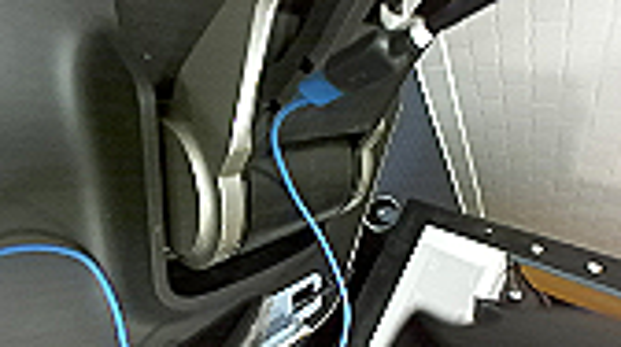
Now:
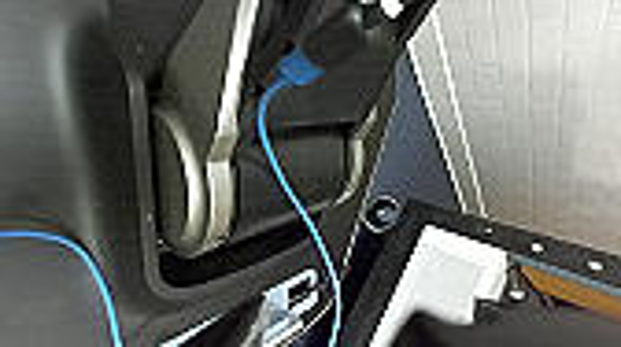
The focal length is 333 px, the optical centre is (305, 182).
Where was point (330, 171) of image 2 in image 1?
[339, 180]
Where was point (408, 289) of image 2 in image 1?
[408, 289]
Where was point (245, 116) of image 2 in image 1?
[260, 130]
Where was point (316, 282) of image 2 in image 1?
[320, 286]
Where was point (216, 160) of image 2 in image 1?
[228, 175]
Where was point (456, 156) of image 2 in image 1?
[456, 156]
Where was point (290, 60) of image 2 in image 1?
[309, 81]
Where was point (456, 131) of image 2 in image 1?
[456, 129]
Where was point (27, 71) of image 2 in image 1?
[34, 80]
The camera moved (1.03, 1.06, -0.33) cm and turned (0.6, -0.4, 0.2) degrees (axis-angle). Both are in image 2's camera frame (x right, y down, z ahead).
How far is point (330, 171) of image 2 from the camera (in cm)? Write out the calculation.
Same point in image 1: (339, 180)
Lens distortion: small
Without the rotation = (339, 180) rotated by (-0.6, 0.4, -0.2) degrees = (341, 183)
Disparity in y = 183 - 171 = 12 px
Pixels from centre = 183 - 182 = 1 px
Depth = (focal length * move down - pixels from centre * move ahead) / disparity = (333 * 1.06 - 1 * (-0.33)) / 12 = (352.98 - (-0.33)) / 12 = 353.31 / 12 = 29.4 cm
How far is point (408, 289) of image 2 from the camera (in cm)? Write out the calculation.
Same point in image 1: (408, 289)
Lens distortion: small
Without the rotation = (408, 289) rotated by (-0.6, 0.4, -0.2) degrees = (411, 293)
Disparity in y = 293 - 289 = 4 px, too small to triangulate
Estimated depth: about 99.4 cm
